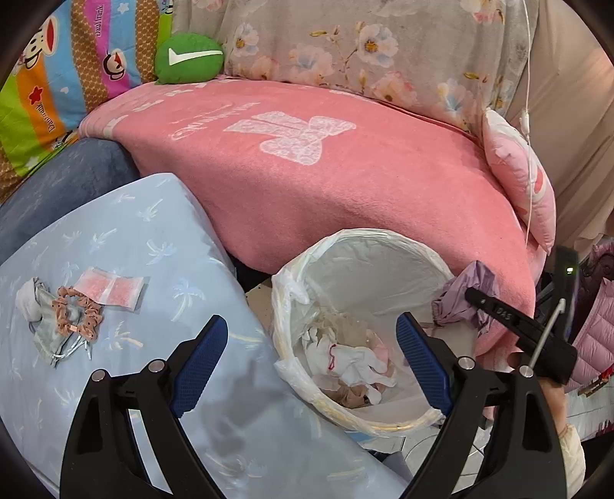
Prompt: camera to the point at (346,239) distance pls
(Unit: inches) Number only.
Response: 11.8

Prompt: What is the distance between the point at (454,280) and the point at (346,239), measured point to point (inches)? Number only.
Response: 6.1

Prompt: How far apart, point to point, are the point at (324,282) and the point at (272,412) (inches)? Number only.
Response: 8.1

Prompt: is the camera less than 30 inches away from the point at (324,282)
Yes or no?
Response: Yes.

